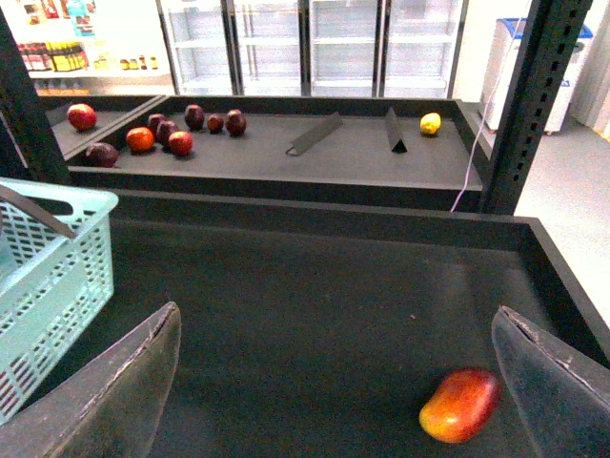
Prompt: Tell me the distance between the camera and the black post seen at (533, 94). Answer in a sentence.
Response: The scene depth at the black post seen at (533, 94) is 646 millimeters.

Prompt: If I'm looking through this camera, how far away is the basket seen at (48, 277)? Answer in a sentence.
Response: The estimated depth of the basket seen at (48, 277) from the camera is 467 millimeters.

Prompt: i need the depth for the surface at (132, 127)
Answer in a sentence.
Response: The distance from the camera to the surface at (132, 127) is 1318 millimeters.

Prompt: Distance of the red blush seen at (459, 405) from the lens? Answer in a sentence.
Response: The red blush seen at (459, 405) lies at roughly 446 millimeters from the camera.

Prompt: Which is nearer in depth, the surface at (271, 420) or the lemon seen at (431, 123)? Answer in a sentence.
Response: Comparing the surface at (271, 420) with the lemon seen at (431, 123), the nearer to the camera is the surface at (271, 420).

